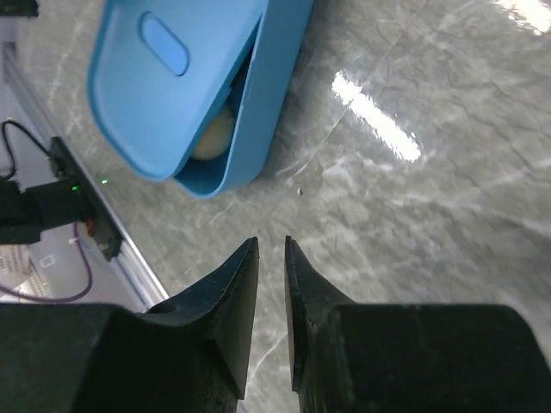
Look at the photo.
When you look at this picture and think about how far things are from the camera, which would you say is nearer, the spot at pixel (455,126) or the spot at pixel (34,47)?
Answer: the spot at pixel (455,126)
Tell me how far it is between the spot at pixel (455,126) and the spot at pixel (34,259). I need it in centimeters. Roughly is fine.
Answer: 97cm
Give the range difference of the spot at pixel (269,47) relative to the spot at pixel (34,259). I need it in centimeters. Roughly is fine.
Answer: -65cm
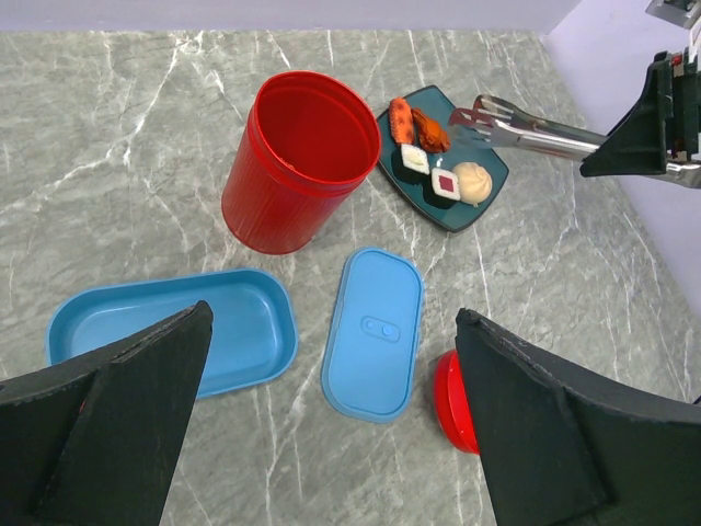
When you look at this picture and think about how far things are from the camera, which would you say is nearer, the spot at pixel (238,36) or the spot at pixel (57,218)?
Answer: the spot at pixel (57,218)
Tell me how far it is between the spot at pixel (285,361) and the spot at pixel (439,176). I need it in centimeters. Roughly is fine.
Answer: 30cm
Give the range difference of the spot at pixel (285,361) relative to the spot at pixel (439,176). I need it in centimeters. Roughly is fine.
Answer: -14cm
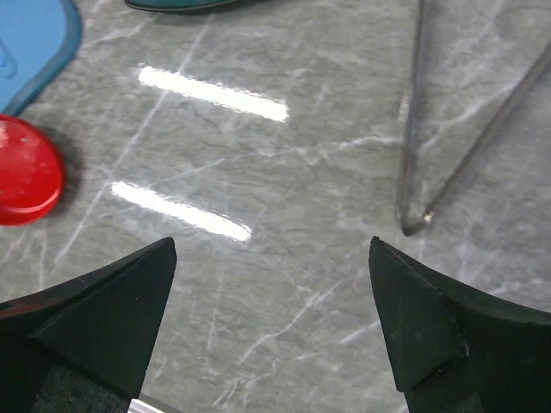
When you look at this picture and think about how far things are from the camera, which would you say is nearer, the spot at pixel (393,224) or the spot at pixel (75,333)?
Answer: the spot at pixel (75,333)
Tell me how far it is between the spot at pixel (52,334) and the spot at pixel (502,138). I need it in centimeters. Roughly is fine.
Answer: 30cm
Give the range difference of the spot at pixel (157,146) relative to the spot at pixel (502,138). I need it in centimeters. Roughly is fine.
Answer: 6cm
